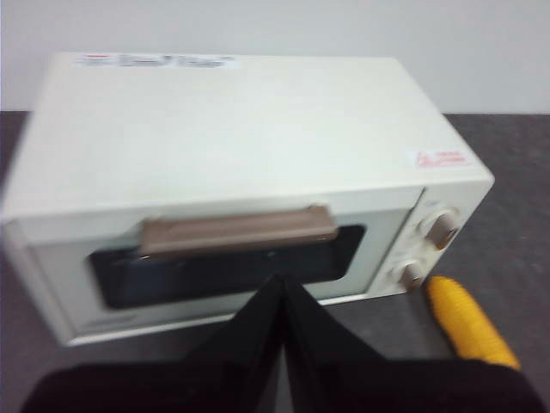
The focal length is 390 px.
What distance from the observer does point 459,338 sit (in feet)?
1.392

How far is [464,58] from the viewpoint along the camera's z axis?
2.308ft

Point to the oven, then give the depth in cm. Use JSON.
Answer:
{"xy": [240, 146], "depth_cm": 31.0}

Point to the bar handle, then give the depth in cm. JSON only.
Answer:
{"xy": [236, 231], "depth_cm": 26.4}

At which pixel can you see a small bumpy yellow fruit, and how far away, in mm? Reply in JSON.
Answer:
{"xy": [468, 320], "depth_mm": 427}

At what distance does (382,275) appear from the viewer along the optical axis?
412 millimetres

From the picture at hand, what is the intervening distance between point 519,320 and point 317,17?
0.506 meters

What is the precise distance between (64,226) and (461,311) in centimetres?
39.9

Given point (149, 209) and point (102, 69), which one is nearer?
point (149, 209)

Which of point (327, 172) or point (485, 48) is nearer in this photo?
point (327, 172)

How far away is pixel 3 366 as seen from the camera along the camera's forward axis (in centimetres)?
37.7

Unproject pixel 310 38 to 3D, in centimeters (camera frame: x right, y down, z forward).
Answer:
(4.7, -27.0, 62.6)

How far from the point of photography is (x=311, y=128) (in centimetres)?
33.9

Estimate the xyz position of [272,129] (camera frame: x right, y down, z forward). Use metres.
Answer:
(-0.007, -0.066, 0.331)

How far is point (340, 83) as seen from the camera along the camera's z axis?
1.314 ft

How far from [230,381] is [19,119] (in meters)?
0.733

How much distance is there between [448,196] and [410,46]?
1.446ft

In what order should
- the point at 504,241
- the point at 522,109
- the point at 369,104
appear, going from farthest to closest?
1. the point at 522,109
2. the point at 504,241
3. the point at 369,104

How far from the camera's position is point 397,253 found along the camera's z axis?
1.250ft

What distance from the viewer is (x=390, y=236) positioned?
1.179ft
